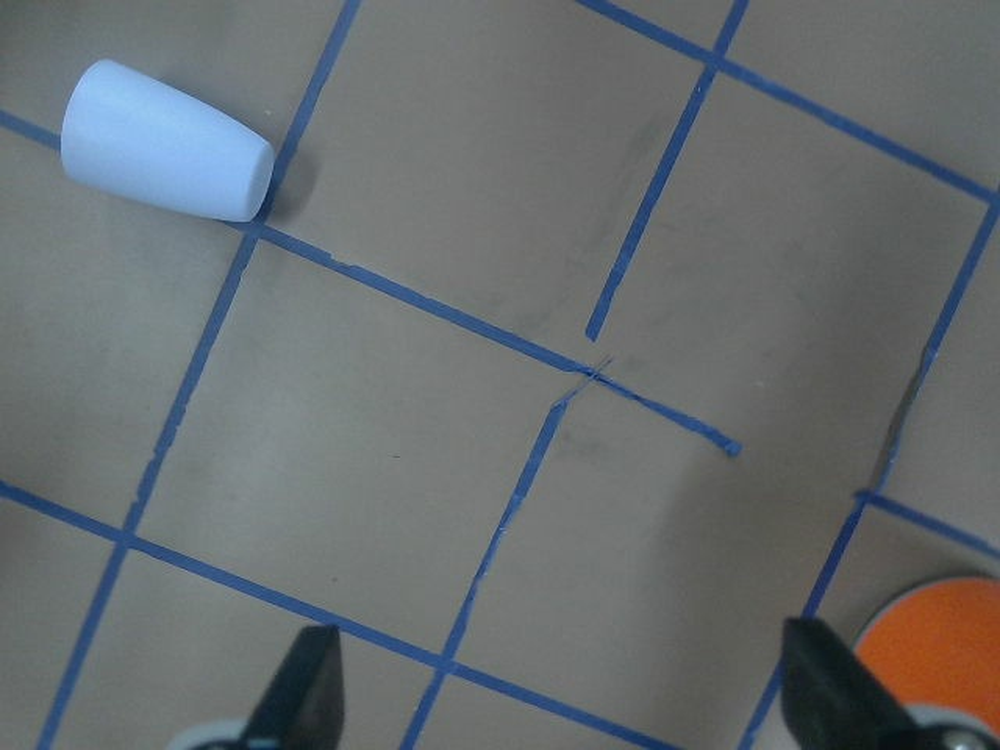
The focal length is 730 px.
Operator: So is the cup at column 141, row 141 left of the fingers, or right of them?
Robot: left
Operator: To get the cup at column 141, row 141 straight ahead of the gripper, up or down in its camera view?
Robot: up
Operator: If the hand keeps moving straight where it points, how far until the fingertips are level with the cup at column 141, row 141? Roughly is fine. Spell it out.
Robot: twenty-eight centimetres
